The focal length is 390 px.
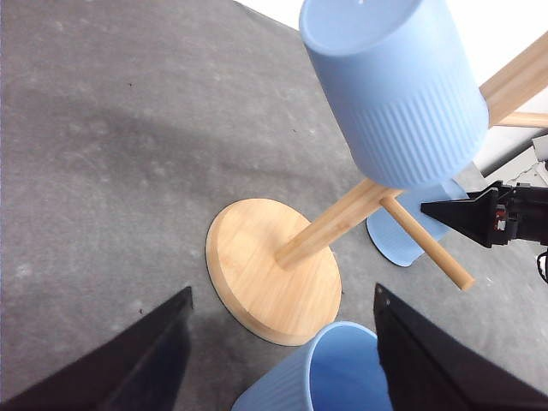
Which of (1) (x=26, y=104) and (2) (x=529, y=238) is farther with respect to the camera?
(2) (x=529, y=238)

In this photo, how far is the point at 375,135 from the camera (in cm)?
20.2

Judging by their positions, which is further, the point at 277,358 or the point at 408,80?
the point at 277,358

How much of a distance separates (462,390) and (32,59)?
42.2cm

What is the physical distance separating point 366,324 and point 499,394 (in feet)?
1.179

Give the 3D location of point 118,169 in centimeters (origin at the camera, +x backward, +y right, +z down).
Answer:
(-34.4, -14.7, -3.1)

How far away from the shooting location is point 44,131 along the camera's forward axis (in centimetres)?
32.3

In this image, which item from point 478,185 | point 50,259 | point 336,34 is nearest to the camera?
point 336,34

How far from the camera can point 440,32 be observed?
16.8 cm

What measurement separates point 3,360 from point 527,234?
45.9cm

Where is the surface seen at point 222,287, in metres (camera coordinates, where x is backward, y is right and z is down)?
(-0.329, -0.053, 0.070)

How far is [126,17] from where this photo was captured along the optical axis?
472mm

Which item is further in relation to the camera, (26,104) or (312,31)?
(26,104)

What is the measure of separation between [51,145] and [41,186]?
0.137 ft

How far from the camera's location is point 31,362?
23.1cm

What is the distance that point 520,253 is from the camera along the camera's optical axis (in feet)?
2.626

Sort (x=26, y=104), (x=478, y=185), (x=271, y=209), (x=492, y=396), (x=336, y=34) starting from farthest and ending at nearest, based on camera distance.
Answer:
(x=478, y=185) → (x=271, y=209) → (x=26, y=104) → (x=336, y=34) → (x=492, y=396)

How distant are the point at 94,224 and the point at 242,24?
1.541 ft

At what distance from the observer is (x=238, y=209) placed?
38.5 centimetres

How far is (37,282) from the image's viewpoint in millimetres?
257

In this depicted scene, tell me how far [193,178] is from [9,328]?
19.9 centimetres

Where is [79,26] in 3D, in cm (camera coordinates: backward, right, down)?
(-41.5, -21.9, -18.9)

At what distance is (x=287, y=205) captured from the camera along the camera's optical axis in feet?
1.484
